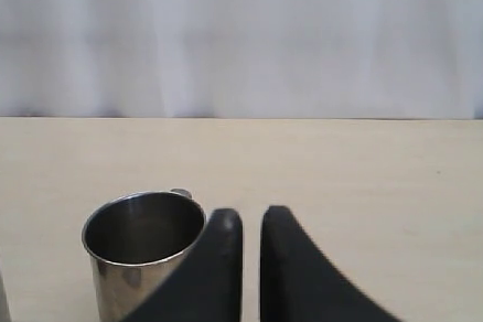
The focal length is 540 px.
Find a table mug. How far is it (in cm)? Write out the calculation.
Location: (139, 235)
Edge pixels: (94, 281), (184, 191)
Apparent size = √((184 - 94)² + (281 - 191)²) = 127 px
Real size ≈ 8.7 cm
Distance = focal length · real size / apparent size = 540 · 8.7 / 127 = 37.0 cm
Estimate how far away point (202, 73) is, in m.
0.744
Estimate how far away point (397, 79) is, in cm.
73.8
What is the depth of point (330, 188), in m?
0.592
